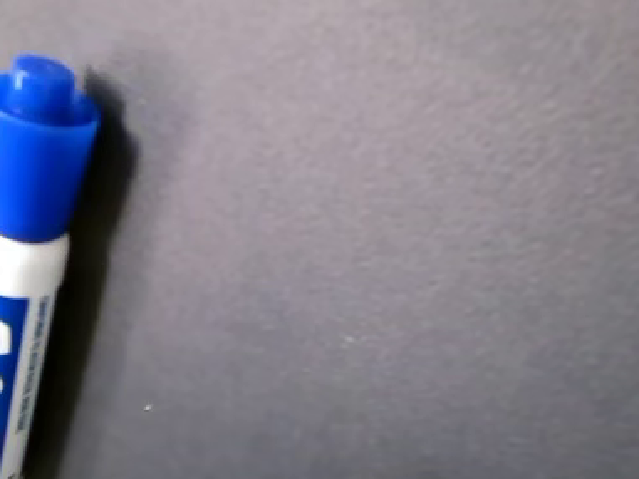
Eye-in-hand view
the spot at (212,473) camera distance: 11.1 centimetres.
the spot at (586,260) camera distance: 6.9 centimetres.
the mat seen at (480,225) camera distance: 7.3 centimetres.
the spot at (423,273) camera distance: 7.8 centimetres.
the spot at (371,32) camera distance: 7.4 centimetres.
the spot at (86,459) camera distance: 13.3 centimetres.
